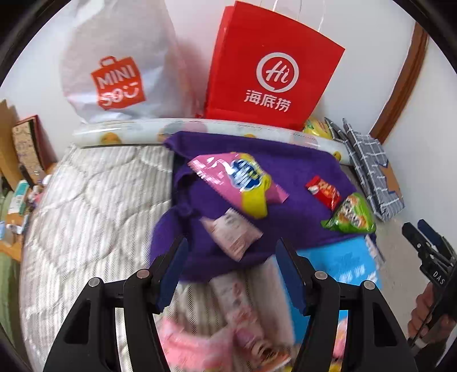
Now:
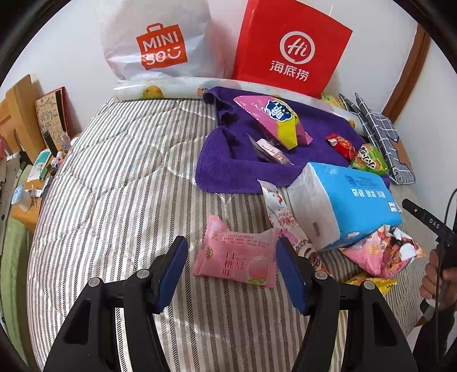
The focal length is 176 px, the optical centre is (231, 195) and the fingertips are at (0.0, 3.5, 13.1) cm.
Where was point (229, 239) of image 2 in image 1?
[182, 342]
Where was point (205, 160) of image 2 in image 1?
[157, 247]
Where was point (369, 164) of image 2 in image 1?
[353, 221]
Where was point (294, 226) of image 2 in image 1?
[250, 323]
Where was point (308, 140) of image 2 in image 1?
[283, 198]
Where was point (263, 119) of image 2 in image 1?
[224, 188]
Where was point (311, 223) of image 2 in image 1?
[270, 318]
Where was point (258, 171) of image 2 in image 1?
[213, 266]
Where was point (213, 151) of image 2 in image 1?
[165, 238]
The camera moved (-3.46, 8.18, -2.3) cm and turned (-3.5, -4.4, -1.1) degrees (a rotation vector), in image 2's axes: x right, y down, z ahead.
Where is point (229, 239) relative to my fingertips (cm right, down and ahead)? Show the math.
Match in image 1: (182, 342)
Lens distortion: too large to triangulate
Depth by eye ≈ 13.9 cm
Right of the camera = (x − centre x) × depth ÷ focal length = (229 − 231) × 13.9 ÷ 176 = -0.2 cm
Down from the camera = (y − centre y) × depth ÷ focal length = (239 − 195) × 13.9 ÷ 176 = 3.5 cm
From the fingertips = (right, down, depth) − fingertips = (-0.2, 3.5, 13.9) − (0.0, 3.5, 13.1) = (-0.2, 0.0, 0.8) cm
Is that point where the fingertips would close? maybe
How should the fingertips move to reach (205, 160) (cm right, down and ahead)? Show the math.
Match in image 1: (157, 247)
Lens distortion: too large to triangulate
Depth by eye ≈ 17.8 cm
Right of the camera ≈ -2.8 cm
Down from the camera ≈ -3.6 cm
From the fingertips = (right, down, depth) − fingertips = (-2.8, -3.6, 17.8) − (0.0, 3.5, 13.1) = (-2.8, -7.1, 4.7) cm
Is that point where the fingertips would close? no
